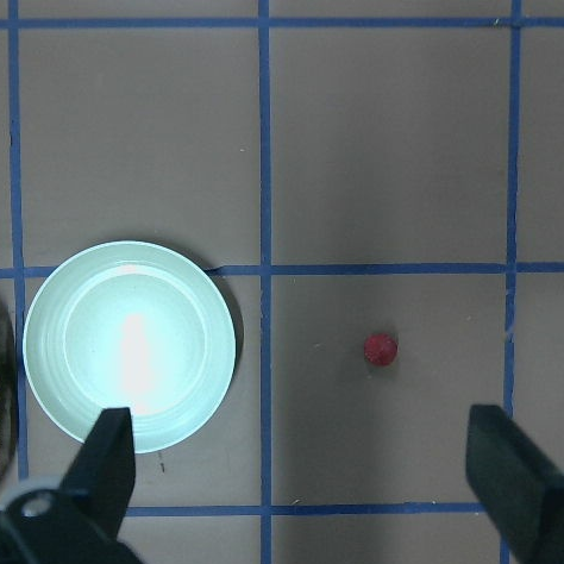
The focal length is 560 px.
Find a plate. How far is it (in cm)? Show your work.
Position in the image: (129, 327)
Edge pixels: (25, 323), (234, 366)
Apparent size = √((234 − 25)² + (366 − 323)²) = 213 px
Physical size ≈ 19.5 cm
Distance = focal length × physical size / apparent size = 560 × 19.5 / 213 = 51.3 cm
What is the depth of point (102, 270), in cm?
52.2
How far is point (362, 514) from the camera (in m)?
0.547
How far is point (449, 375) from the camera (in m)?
0.540
